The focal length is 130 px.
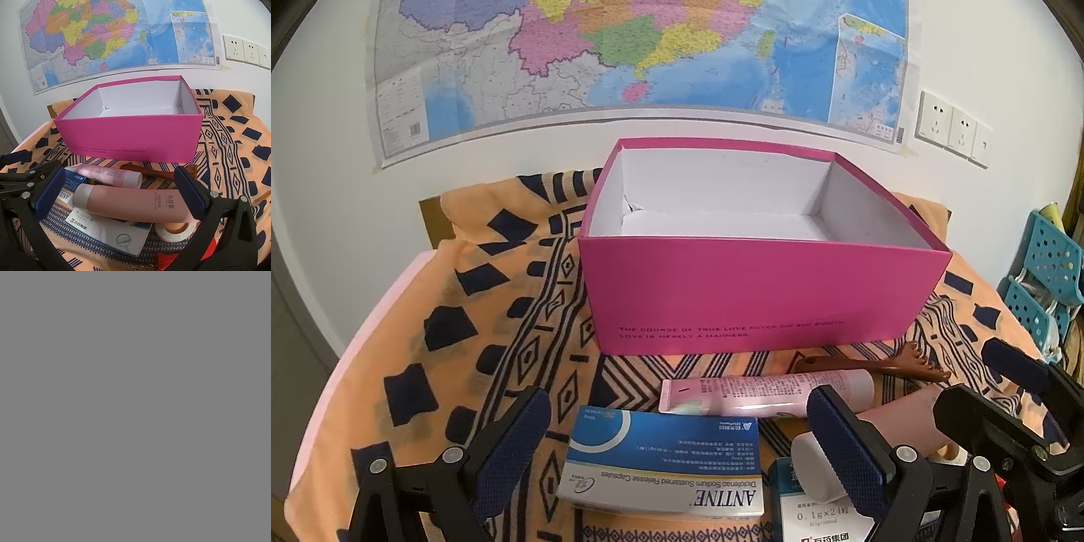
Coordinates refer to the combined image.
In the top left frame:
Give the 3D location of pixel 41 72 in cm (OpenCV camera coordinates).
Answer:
(-48.2, -33.3, 47.9)

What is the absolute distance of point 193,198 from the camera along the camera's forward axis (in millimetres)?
76

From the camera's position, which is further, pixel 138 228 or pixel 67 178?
pixel 67 178

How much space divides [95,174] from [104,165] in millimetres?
56

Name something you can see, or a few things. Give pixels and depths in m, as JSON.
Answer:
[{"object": "salmon tube", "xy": [134, 205], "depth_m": 0.141}, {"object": "medicine carton", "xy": [107, 233], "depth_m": 0.128}]

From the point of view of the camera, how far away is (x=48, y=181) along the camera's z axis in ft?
0.23

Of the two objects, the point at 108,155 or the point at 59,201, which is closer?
the point at 59,201

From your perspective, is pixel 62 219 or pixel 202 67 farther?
pixel 202 67

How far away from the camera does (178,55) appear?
0.34 metres

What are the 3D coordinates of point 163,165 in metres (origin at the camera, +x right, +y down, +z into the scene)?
(0.055, 0.058, 0.238)

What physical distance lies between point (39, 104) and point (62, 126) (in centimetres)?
60.0

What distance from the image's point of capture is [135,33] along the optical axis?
12.76 inches

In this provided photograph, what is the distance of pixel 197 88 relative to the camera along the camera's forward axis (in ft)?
1.27

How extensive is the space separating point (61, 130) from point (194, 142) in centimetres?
26.7

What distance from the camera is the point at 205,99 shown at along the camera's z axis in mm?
370

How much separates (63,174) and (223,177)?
244 mm

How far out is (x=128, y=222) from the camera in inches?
5.54

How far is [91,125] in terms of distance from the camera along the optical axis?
8.62 inches
